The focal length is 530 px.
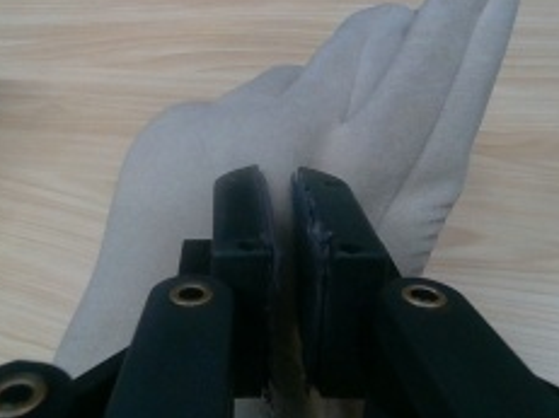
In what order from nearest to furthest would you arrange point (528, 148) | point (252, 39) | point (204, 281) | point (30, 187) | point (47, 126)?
1. point (204, 281)
2. point (528, 148)
3. point (30, 187)
4. point (47, 126)
5. point (252, 39)

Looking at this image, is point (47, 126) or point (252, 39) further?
point (252, 39)

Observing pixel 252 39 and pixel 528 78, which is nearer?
pixel 528 78

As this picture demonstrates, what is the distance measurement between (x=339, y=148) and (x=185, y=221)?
52mm

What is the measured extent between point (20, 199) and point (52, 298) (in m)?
0.08

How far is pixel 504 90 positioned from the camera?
300 millimetres

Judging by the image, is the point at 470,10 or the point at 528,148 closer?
the point at 470,10

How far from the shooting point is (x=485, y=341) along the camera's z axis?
0.07m

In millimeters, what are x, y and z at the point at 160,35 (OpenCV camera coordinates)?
(-89, -131, 382)

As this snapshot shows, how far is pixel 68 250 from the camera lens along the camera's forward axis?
0.865 ft

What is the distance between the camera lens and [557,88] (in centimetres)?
29.6

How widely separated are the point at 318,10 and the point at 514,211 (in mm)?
205

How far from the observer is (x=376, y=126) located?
15.4 centimetres

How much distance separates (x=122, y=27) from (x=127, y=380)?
392 mm

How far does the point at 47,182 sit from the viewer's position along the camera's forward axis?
0.30 meters

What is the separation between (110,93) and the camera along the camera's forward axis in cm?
34.4

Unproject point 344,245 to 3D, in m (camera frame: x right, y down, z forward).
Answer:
(0.010, 0.005, 0.081)

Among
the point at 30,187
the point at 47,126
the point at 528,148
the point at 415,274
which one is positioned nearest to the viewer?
the point at 415,274

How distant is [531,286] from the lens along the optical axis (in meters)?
0.23

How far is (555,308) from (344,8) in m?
0.24

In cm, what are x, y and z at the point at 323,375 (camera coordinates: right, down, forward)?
(0.6, 2.5, 8.2)

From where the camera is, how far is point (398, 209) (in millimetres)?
147

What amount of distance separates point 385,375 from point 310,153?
0.311 feet
